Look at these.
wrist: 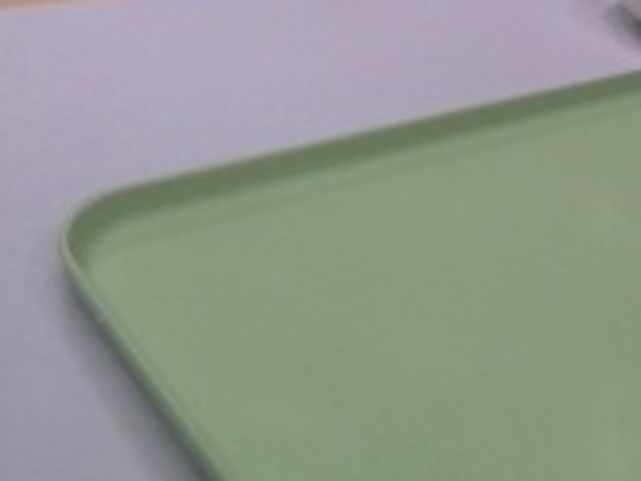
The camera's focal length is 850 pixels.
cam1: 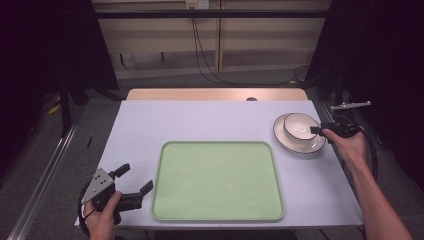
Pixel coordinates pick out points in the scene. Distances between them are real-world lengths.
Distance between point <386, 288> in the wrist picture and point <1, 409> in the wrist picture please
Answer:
0.123m
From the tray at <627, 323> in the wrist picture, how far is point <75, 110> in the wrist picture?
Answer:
0.235m
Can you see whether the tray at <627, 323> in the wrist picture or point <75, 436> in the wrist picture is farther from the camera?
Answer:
the tray at <627, 323> in the wrist picture
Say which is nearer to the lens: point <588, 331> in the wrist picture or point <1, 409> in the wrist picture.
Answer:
point <1, 409> in the wrist picture
